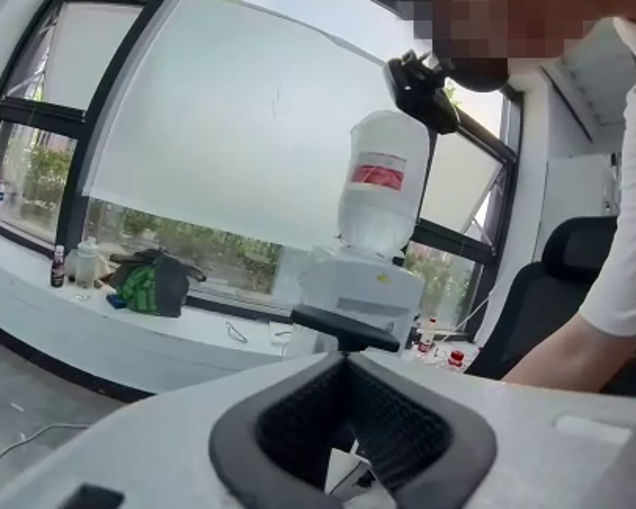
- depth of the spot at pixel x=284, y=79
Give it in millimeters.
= 1056
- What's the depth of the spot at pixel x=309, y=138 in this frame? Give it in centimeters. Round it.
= 115
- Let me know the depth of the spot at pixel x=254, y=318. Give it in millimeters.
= 1162
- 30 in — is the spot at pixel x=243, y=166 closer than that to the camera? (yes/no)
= No
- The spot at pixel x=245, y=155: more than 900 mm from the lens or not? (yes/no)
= Yes
